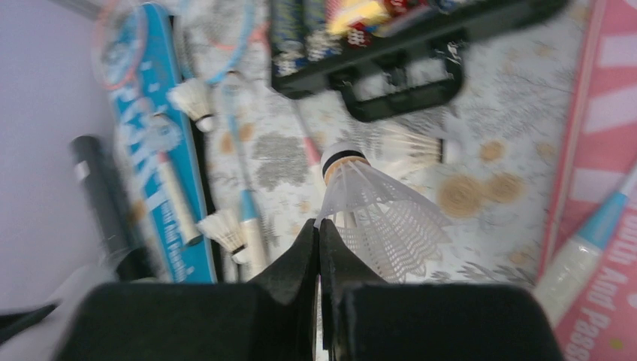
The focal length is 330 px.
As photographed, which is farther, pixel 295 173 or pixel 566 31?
pixel 295 173

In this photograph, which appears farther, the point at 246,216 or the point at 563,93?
the point at 246,216

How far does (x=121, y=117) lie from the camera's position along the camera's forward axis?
0.709 meters

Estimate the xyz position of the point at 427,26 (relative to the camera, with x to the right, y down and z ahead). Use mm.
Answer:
(105, -156, 320)

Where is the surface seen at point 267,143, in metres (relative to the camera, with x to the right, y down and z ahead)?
(-0.081, -0.062, 0.491)

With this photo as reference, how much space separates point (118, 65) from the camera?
73.7 cm

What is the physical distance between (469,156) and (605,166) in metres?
0.110

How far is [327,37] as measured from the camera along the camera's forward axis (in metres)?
0.373

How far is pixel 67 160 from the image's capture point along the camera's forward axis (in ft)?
2.447

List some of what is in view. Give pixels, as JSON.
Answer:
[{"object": "translucent skirt", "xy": [375, 218]}]

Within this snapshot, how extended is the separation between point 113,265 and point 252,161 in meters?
0.332

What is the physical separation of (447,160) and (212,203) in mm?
373

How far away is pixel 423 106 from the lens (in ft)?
1.169

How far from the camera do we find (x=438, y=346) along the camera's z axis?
3.0cm

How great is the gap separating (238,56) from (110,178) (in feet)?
1.314

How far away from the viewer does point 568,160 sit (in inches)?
11.18

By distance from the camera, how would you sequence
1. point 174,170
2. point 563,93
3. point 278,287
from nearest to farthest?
point 278,287 → point 563,93 → point 174,170

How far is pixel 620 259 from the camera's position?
25.7 centimetres
